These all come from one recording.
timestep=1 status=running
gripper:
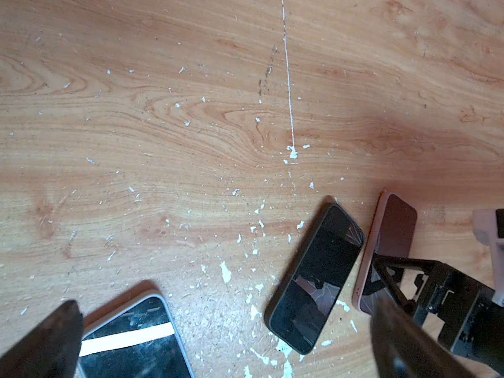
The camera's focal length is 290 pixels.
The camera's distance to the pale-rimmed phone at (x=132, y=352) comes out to 23.6 cm.
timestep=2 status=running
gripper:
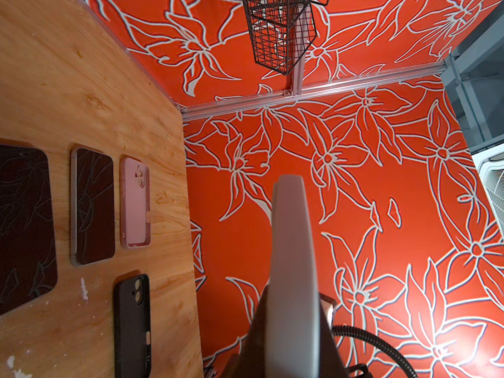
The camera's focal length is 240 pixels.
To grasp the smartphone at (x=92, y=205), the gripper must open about 6.1 cm.
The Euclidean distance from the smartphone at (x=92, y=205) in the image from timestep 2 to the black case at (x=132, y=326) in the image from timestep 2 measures 19.2 cm.
